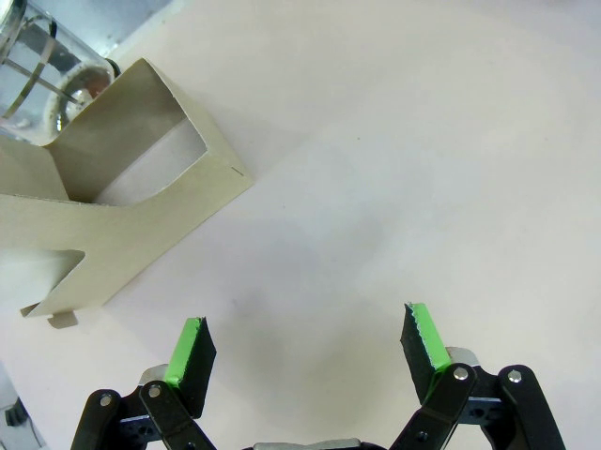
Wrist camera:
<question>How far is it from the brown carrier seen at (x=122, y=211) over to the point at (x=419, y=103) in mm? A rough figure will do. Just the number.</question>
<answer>213</answer>
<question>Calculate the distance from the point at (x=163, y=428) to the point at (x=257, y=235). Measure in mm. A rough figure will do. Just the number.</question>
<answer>175</answer>
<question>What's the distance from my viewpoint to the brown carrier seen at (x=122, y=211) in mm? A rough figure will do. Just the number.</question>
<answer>160</answer>
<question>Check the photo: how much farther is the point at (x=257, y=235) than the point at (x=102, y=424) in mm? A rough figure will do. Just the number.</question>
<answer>168</answer>
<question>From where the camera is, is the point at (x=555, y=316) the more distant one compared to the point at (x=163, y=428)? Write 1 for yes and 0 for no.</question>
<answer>1</answer>
